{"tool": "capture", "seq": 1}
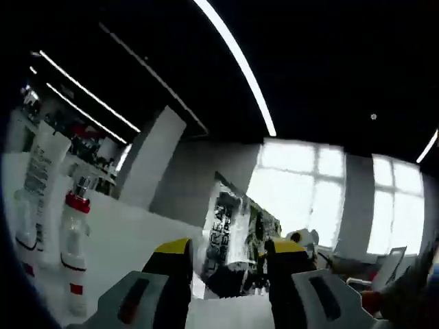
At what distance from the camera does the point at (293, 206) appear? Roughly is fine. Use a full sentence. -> Looking through the camera, the point at (293, 206) is about 2.1 m away.
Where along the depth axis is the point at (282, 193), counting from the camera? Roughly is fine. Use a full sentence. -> Along the camera's viewing axis, the point at (282, 193) is 2.3 m out.
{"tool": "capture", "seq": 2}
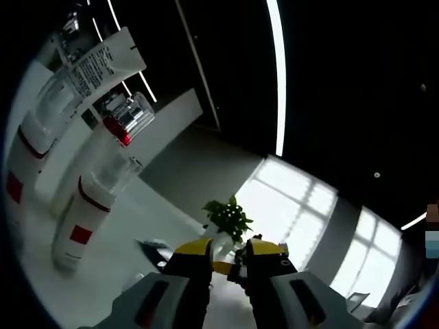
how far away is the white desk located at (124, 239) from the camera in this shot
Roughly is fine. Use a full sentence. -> The depth at the white desk located at (124, 239) is 0.2 m.
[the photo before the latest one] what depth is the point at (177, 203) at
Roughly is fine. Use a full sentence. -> The estimated depth of the point at (177, 203) from the camera is 3.1 m.
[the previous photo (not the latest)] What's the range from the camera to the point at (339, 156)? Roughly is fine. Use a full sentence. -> The point at (339, 156) is at a depth of 2.1 m.
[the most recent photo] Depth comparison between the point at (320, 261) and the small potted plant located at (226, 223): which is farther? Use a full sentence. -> Looking at the point at (320, 261) and the small potted plant located at (226, 223), the one further back is the point at (320, 261).
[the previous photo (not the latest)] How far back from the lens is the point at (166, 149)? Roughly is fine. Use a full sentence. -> From the look of it, the point at (166, 149) is 2.8 m from the camera.
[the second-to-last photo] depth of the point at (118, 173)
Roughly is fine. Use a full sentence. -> The point at (118, 173) sits 2.4 m from the camera.
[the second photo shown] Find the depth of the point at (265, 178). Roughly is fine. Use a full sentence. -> In camera coordinates, the point at (265, 178) has a depth of 2.7 m.
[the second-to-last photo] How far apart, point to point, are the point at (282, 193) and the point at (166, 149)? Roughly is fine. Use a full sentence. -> From the point at (282, 193) to the point at (166, 149) it is 2.4 m.
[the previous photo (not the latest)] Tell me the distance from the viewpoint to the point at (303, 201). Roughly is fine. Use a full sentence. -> The camera sees the point at (303, 201) at a depth of 2.1 m.
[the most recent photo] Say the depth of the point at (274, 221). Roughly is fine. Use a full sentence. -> The point at (274, 221) has a depth from the camera of 2.2 m.
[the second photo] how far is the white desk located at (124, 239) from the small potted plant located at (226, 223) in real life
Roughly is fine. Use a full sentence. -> The estimated distance from the white desk located at (124, 239) to the small potted plant located at (226, 223) is 0.8 m.
